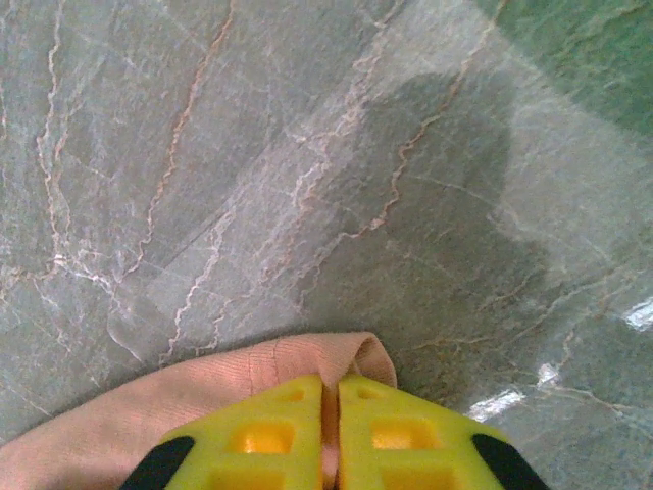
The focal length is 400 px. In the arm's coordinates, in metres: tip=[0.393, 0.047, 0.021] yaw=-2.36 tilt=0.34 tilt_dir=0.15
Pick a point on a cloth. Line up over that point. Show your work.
Cloth: pixel (87, 449)
Spot straight below the gripper: (336, 383)
Gap right in the picture ≈ -0.075 m
Gap up in the picture ≈ -0.031 m
Picture right, in the arm's axes = (cos(yaw), sin(yaw)) = (cos(-2.36), sin(-2.36)) = (-0.710, -0.704)
Picture up, in the arm's axes = (-sin(yaw), cos(yaw)) = (0.704, -0.710)
Move = gap right × picture right + gap up × picture up = -0.075 × (-0.710, -0.704) + (-0.031) × (0.704, -0.710) = (0.031, 0.075) m
Target = tip + move = (0.393, 0.047) + (0.031, 0.075) = (0.424, 0.122) m
Distance to move = √(0.031² + 0.075²) = 0.081 m
Lined up to begin with (within 0.02 m)? 0.081 ≥ 0.02, so no
